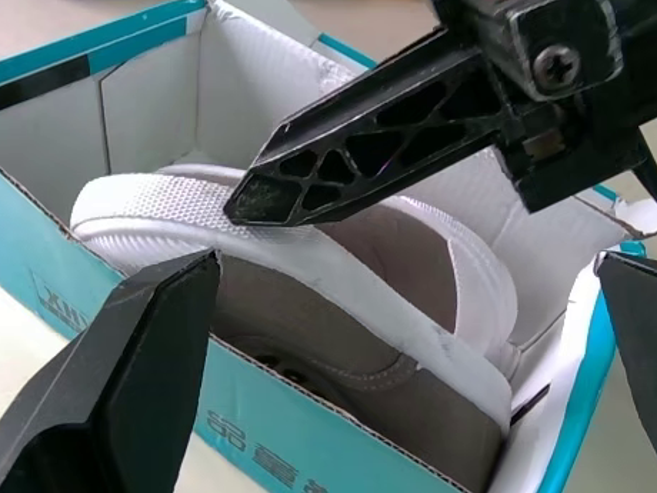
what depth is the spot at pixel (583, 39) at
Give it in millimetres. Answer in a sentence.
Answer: In camera coordinates, the spot at pixel (583, 39) has a depth of 86 mm.
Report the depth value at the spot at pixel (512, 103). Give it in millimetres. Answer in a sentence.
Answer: The z-distance from the camera to the spot at pixel (512, 103) is 111 mm.
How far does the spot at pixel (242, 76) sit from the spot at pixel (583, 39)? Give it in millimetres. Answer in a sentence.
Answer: The estimated distance from the spot at pixel (242, 76) to the spot at pixel (583, 39) is 193 mm.
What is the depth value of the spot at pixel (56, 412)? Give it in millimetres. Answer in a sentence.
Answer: The depth of the spot at pixel (56, 412) is 62 mm.
